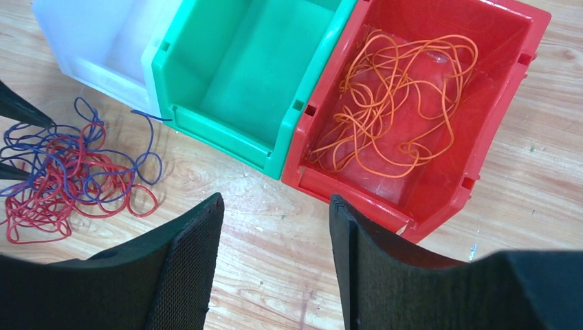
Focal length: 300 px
> Judging by depth only, is the red bin at pixel x=509, y=89 nearer to the viewer than the green bin at pixel x=199, y=48?
A) No
B) Yes
B
> Judging by depth only, is the spot at pixel x=84, y=62 nearer to the viewer than the spot at pixel x=22, y=179?
A) No
B) Yes
A
> Judging by depth only, is the spot at pixel x=95, y=179 nearer to the viewer than the spot at pixel x=345, y=108?
A) No
B) Yes
A
